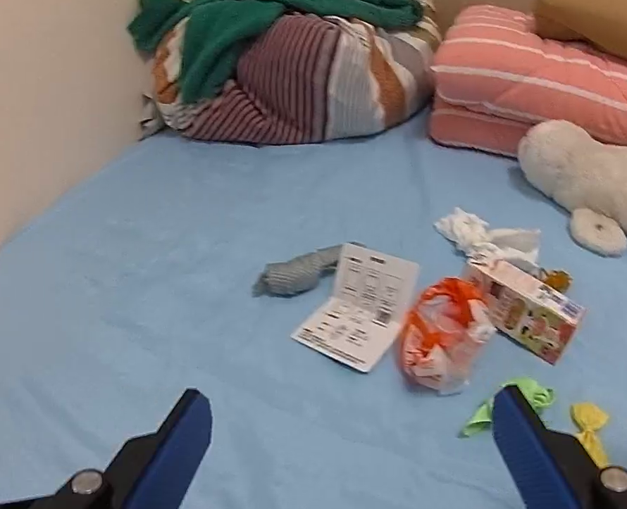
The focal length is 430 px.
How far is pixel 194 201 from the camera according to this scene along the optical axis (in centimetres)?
62.8

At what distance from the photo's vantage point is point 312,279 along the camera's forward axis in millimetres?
447

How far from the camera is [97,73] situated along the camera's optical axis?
746 millimetres

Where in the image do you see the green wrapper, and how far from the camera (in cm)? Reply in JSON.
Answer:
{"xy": [479, 419], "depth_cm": 29.7}

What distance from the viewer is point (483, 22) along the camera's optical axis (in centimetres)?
60.0

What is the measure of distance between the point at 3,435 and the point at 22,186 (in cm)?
48.8

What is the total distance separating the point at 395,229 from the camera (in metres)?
0.52

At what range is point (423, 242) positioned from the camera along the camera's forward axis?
0.50 meters

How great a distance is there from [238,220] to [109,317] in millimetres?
213

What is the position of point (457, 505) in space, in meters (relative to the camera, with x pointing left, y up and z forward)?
(-0.101, -0.181, 0.262)

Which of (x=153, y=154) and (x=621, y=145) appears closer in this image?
(x=621, y=145)

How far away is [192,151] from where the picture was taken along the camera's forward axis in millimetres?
771

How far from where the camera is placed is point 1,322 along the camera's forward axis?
0.47 m

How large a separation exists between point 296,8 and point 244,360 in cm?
58.8

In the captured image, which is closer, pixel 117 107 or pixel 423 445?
pixel 423 445

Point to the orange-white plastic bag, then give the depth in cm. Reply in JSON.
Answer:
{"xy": [440, 338], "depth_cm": 33.6}

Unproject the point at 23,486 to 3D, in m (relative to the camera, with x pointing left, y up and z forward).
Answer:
(0.276, -0.206, 0.292)

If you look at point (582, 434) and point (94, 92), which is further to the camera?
point (94, 92)

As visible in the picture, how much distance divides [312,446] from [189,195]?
446 mm
